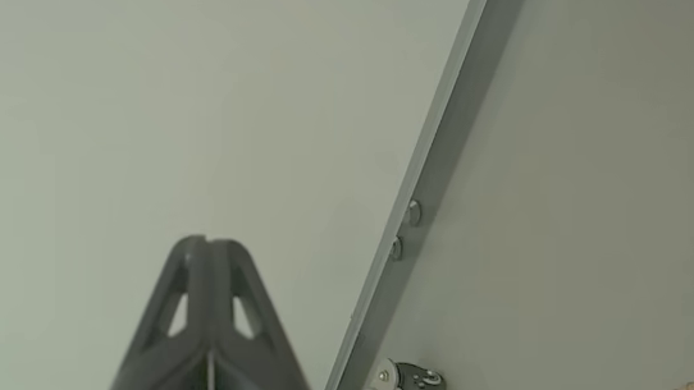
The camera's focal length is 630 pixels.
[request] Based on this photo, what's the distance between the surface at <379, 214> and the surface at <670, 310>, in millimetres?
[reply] 354
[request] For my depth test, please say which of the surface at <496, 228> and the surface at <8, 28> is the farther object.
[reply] surface at <496, 228>
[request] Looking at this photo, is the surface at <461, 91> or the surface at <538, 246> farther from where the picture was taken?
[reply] surface at <461, 91>
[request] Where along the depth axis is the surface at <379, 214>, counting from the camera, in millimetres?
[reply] 868
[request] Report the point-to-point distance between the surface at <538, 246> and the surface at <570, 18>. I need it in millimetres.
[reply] 242
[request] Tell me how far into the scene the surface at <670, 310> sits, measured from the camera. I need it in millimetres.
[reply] 604
